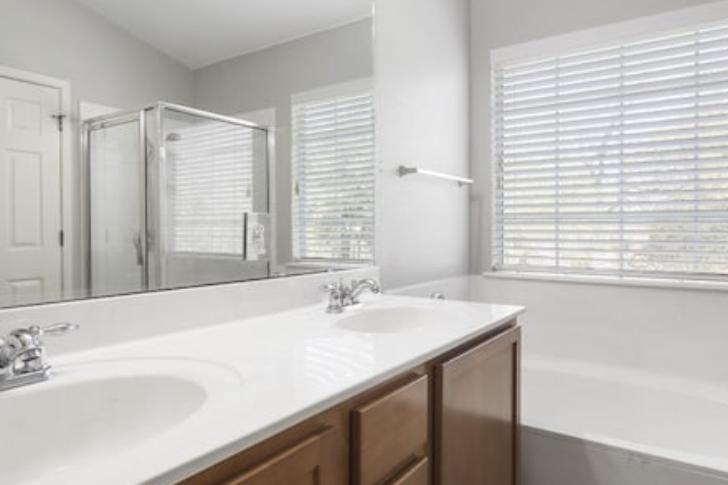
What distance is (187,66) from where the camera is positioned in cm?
127

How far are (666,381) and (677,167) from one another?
0.95 metres

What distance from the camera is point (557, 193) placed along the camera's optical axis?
2.57 meters

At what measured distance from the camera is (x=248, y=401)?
2.42 feet

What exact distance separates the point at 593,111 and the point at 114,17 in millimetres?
2164

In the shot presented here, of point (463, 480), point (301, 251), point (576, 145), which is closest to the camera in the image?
point (463, 480)

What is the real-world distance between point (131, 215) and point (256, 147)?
0.48 meters

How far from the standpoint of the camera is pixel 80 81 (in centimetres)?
103

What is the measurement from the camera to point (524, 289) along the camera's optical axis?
2.64 metres

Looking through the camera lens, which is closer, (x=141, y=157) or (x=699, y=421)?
(x=141, y=157)

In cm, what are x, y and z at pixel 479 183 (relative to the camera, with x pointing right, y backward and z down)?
(63, -276, -32)

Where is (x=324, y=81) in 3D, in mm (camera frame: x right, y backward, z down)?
(-138, -1731, -559)

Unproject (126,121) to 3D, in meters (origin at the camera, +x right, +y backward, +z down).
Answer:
(-0.54, -1.12, -0.27)

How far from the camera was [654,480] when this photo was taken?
149 centimetres

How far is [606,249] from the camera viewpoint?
8.02 feet

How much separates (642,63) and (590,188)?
0.61 metres

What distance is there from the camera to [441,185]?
2.47 m

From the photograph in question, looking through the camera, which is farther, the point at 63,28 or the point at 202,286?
the point at 202,286

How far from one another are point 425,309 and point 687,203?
1.44 meters

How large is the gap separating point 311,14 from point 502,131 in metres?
1.43

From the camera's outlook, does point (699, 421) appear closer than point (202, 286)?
No

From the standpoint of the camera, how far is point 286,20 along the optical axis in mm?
1577

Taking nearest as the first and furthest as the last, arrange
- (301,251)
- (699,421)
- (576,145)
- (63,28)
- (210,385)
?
(210,385)
(63,28)
(301,251)
(699,421)
(576,145)
